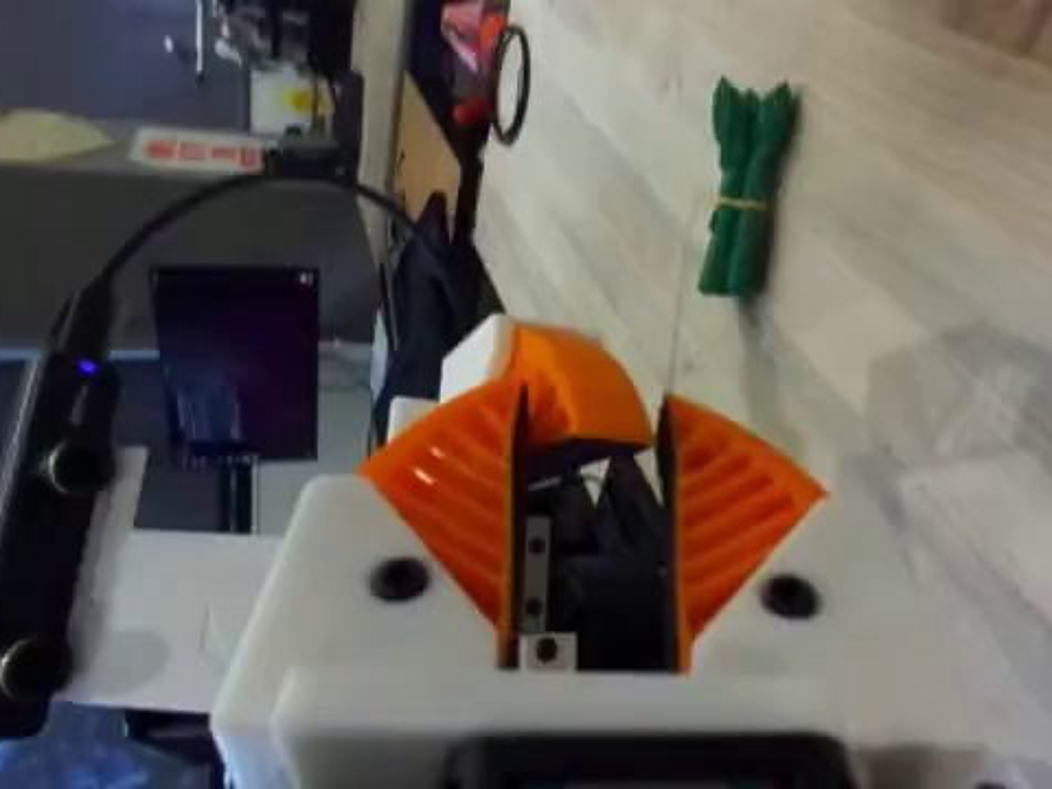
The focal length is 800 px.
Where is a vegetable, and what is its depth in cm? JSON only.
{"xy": [744, 178], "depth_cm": 37.1}
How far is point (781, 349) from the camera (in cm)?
36.9
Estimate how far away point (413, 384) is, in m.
1.011
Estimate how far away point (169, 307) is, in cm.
176.3
